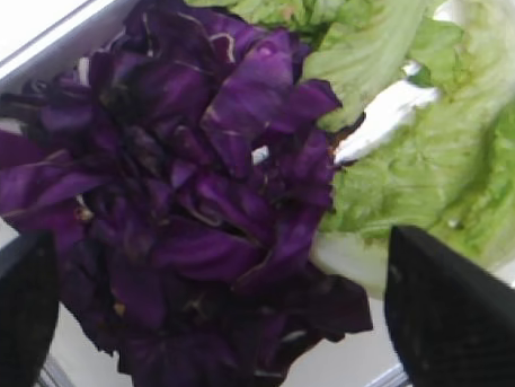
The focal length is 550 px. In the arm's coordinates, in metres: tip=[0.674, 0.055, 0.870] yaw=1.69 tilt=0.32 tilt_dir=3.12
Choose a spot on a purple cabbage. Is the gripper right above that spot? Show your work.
Purple cabbage: pixel (176, 170)
Where the gripper would land: (213, 223)
Offset right in the picture ≈ -0.011 m
Offset up in the picture ≈ 0.016 m
Picture right, in the arm's axes = (cos(yaw), sin(yaw)) = (cos(1.69), sin(1.69)) = (-0.119, 0.993)
Picture up, in the arm's axes = (-sin(yaw), cos(yaw)) = (-0.993, -0.119)
Move = offset right · picture right + offset up · picture up = -0.011 · (-0.119, 0.993) + 0.016 · (-0.993, -0.119) = (-0.015, -0.013) m
New position = tip + move = (0.674, 0.055) + (-0.015, -0.013) = (0.659, 0.042) m
Length of the move = √((-0.015)² + (-0.013)²) = 0.01985 m
Lined up (within 0.02 m)? 0.01985 < 0.02, so yes
